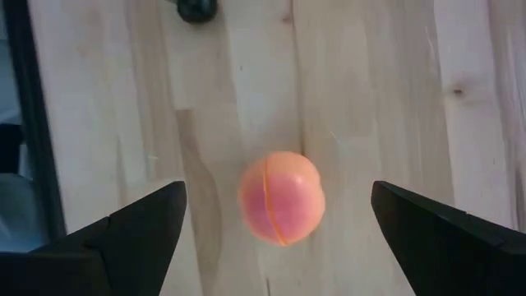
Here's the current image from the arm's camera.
**Question:** How far does the crinkled orange-pink ball lie from the point of view of this shot? (Unit: cm)
**Answer:** about 14.0 cm

**Question:** Relative to the claw's center line in the wrist camera, how far up or down is the crinkled orange-pink ball? (Unit: cm)
**Answer:** down 1.7 cm

**Question:** How far must the arm move sideways so the gripper is aligned with the crinkled orange-pink ball? (Unit: cm)
**Answer:** left 0.1 cm

